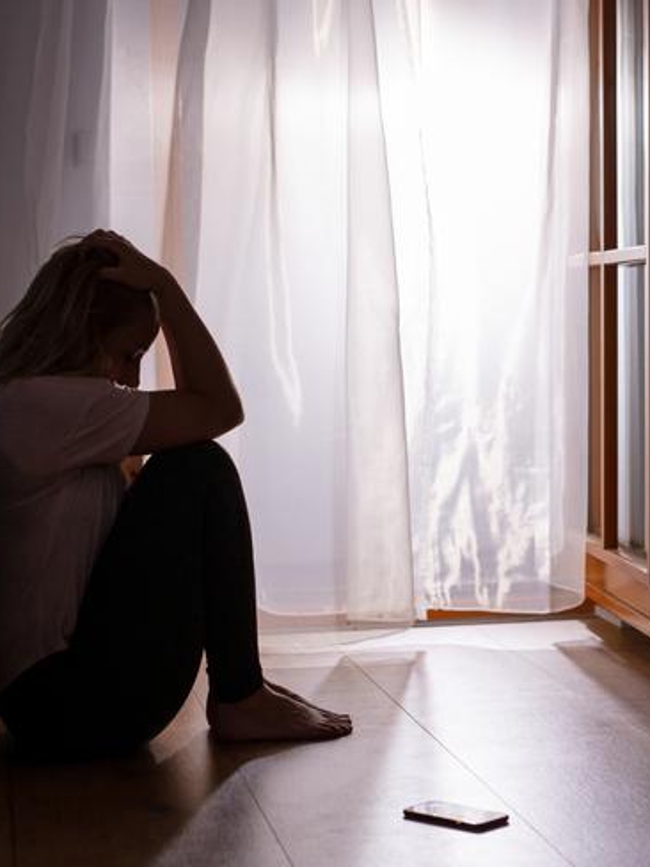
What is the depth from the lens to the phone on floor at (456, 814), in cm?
202.5
